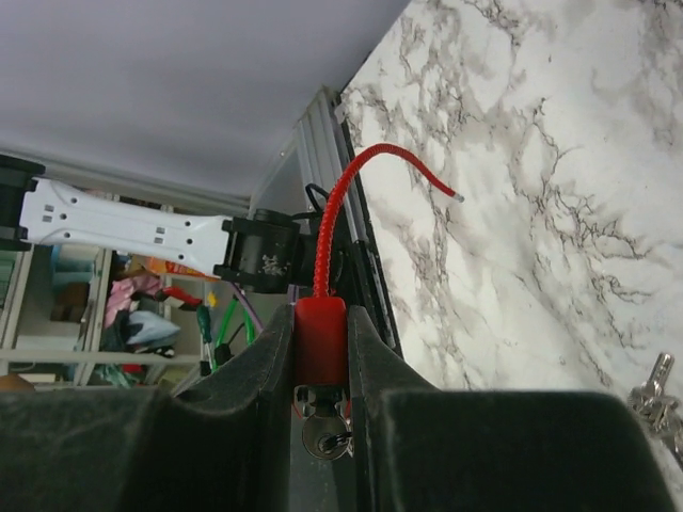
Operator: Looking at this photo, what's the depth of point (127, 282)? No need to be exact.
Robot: It's roughly 206 cm from the lens.
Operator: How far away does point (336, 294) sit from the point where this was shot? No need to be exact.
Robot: Looks like 51 cm.
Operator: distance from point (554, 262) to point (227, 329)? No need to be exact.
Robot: It's about 64 cm.
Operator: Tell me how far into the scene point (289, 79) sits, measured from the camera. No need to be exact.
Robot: Point (289, 79) sits about 62 cm away.
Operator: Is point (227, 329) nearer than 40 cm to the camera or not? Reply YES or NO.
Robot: NO
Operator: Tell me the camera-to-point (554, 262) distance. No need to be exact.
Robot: Looks like 30 cm.
